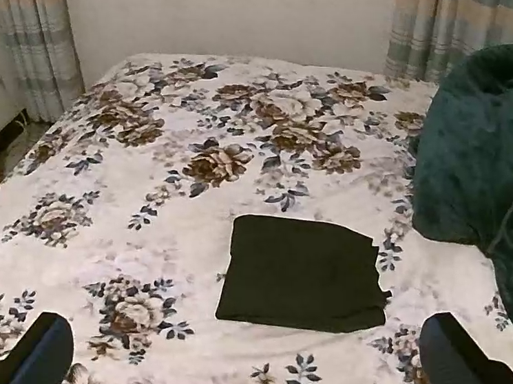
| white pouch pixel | Not in this picture. |
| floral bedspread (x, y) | (171, 151) |
